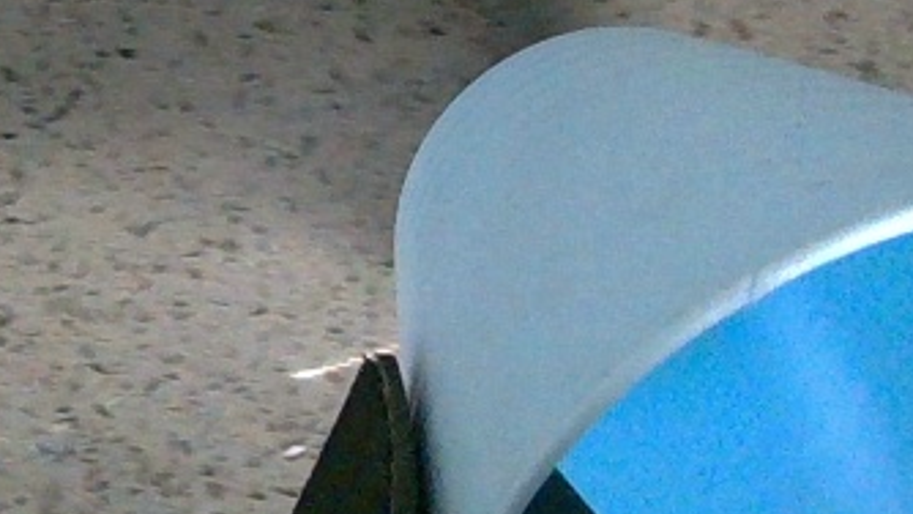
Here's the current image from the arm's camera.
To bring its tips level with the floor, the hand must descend 75 millimetres.
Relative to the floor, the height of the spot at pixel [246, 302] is 0 millimetres.
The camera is 171 millimetres above the floor.
